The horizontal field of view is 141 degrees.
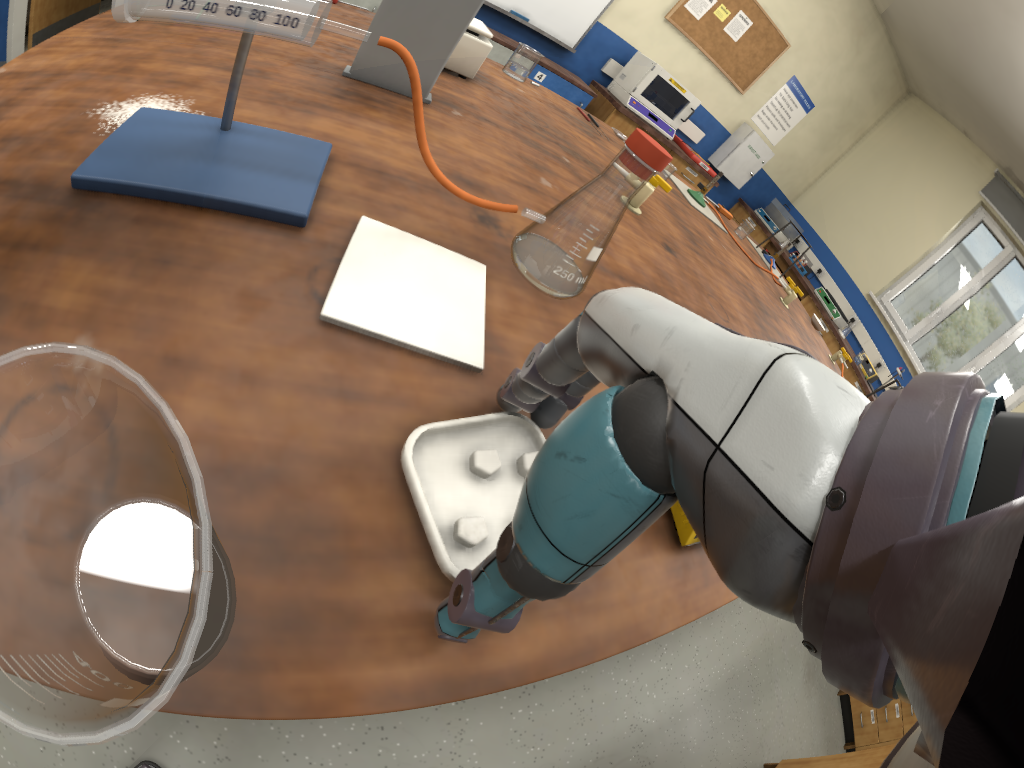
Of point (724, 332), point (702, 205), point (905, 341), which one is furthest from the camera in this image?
point (905, 341)

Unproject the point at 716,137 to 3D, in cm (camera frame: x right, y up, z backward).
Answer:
(158.4, 191.0, -257.2)

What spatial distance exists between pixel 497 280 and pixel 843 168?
436.4 cm

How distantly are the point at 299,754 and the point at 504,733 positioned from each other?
1.805 feet

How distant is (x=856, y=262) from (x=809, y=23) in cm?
202.3

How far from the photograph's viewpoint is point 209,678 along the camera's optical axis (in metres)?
0.106

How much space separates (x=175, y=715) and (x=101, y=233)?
3.323 ft

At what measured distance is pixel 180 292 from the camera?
182 mm

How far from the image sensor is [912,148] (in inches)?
79.62

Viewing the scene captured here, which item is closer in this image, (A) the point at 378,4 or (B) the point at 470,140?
(B) the point at 470,140

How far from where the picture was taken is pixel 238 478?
159mm

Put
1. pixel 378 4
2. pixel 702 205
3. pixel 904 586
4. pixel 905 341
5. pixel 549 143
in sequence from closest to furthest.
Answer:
1. pixel 904 586
2. pixel 549 143
3. pixel 702 205
4. pixel 378 4
5. pixel 905 341

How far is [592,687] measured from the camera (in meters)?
1.071

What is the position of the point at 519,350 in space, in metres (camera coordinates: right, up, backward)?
(0.006, 0.025, -0.309)

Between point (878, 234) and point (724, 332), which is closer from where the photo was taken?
point (724, 332)

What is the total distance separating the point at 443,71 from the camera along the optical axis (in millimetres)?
635

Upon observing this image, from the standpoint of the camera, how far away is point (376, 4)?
1.308 m

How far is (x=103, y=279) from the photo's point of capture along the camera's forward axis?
15.3 cm

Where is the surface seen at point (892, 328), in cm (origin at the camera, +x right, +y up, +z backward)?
(300.5, 43.8, -230.5)

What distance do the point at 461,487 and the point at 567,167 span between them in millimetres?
599

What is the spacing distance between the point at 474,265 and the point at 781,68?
345.1 cm

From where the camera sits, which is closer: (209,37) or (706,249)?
(209,37)

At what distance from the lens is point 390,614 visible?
165 mm
